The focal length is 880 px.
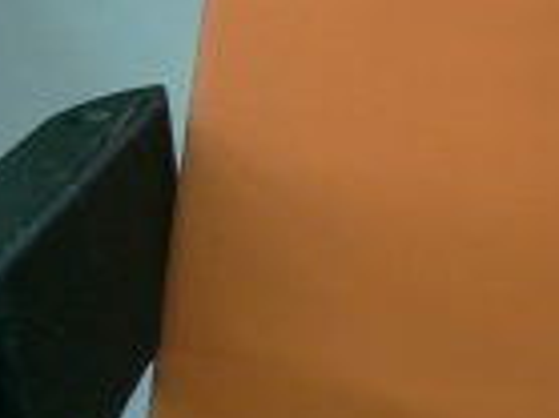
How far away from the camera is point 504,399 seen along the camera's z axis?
0.277 ft

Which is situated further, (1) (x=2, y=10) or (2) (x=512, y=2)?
(1) (x=2, y=10)

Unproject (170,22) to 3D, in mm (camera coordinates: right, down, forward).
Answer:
(-29, -53, 257)

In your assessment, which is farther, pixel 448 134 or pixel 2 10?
pixel 2 10

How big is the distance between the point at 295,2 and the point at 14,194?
0.033m

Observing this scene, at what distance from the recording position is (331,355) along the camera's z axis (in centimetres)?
8.8

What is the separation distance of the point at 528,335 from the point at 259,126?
0.034 metres

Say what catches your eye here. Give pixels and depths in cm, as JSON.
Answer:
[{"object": "case", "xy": [540, 194], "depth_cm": 8.4}]

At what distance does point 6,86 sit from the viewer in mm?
233

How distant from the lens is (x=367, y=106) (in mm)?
88

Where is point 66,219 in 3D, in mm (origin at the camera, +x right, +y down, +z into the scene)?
(-16, 1, 75)

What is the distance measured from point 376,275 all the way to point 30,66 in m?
0.169

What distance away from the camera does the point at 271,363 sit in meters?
0.089

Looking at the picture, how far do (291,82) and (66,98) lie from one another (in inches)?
6.46

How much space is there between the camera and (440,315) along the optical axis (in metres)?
0.086

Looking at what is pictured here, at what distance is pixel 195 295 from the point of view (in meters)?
0.092

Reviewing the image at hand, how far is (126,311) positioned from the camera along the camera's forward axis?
8.6cm
